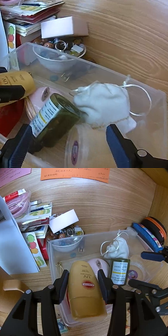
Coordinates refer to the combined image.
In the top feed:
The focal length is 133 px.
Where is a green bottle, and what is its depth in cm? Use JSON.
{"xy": [55, 120], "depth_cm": 13.0}
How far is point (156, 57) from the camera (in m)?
0.22
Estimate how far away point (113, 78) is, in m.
0.19
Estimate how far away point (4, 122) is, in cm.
16.8
